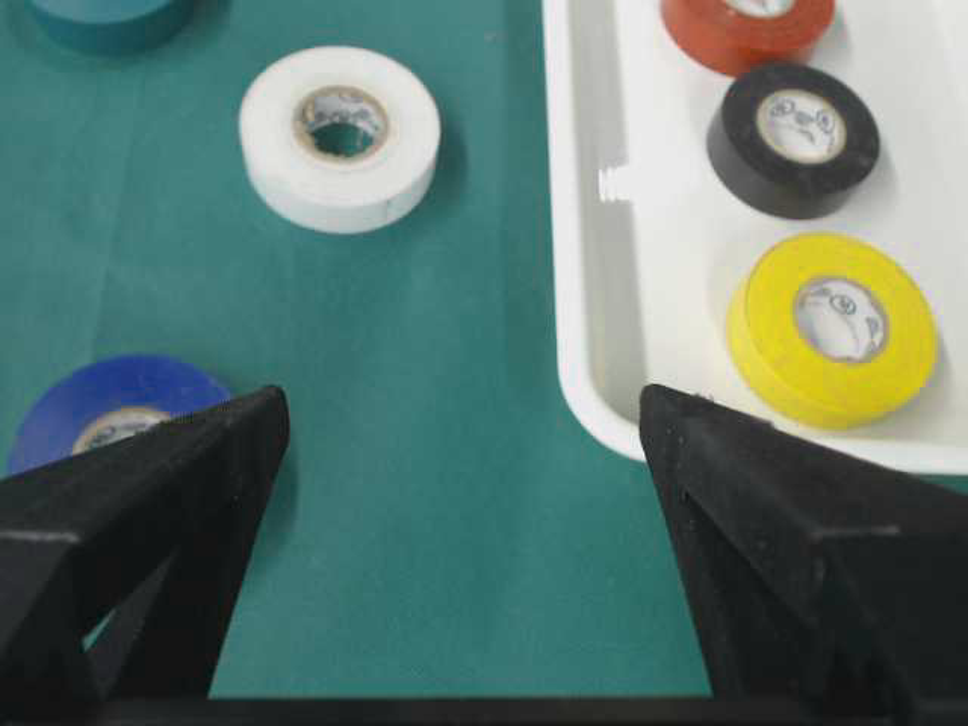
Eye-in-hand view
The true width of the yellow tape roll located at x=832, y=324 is 0.07 m.
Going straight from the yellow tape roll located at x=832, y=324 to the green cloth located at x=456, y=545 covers 0.17 m.
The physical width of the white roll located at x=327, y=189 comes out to 0.07 m.
